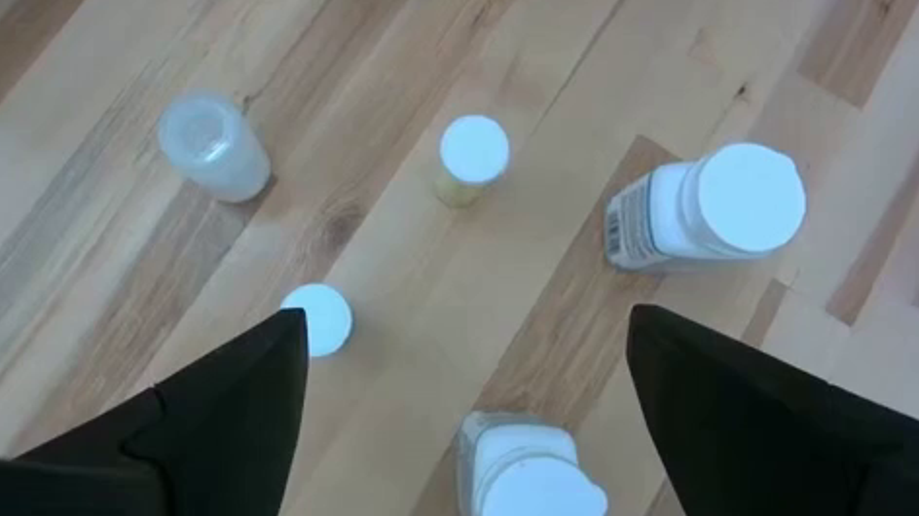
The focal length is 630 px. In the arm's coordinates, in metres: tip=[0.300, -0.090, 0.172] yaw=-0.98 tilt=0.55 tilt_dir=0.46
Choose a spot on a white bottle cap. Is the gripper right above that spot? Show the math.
White bottle cap: at (546, 505)
Going straight down, the gripper lands at: (402, 345)
Offset right in the picture ≈ 0.039 m
Offset up in the picture ≈ -0.050 m
Picture right, in the arm's axes = (cos(yaw), sin(yaw)) = (cos(-0.98), sin(-0.98)) = (0.557, -0.830)
Picture up, in the arm's axes = (-sin(yaw), cos(yaw)) = (0.830, 0.557)
Move = offset right × picture right + offset up × picture up = 0.039 × (0.557, -0.830) + (-0.050) × (0.830, 0.557) = (-0.020, -0.060) m
New position = tip + move = (0.300, -0.090) + (-0.020, -0.060) = (0.280, -0.150) m
Length of the move = √((-0.020)² + (-0.060)²) = 0.063 m
Lined up (within 0.02 m)? 0.063 ≥ 0.02, so no
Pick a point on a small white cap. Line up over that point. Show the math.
Small white cap: at (330, 314)
Going straight down, the gripper lands at: (402, 345)
Offset right in the picture ≈ -0.030 m
Offset up in the picture ≈ 0.011 m
Picture right, in the arm's axes = (cos(yaw), sin(yaw)) = (cos(-0.98), sin(-0.98)) = (0.557, -0.830)
Picture up, in the arm's axes = (-sin(yaw), cos(yaw)) = (0.830, 0.557)
Move = offset right × picture right + offset up × picture up = -0.030 × (0.557, -0.830) + 0.011 × (0.830, 0.557) = (-0.008, 0.031) m
New position = tip + move = (0.300, -0.090) + (-0.008, 0.031) = (0.292, -0.059) m
Length of the move = √((-0.008)² + 0.031²) = 0.032 m
Lined up before moving (within 0.02 m)? 0.032 ≥ 0.02, so no
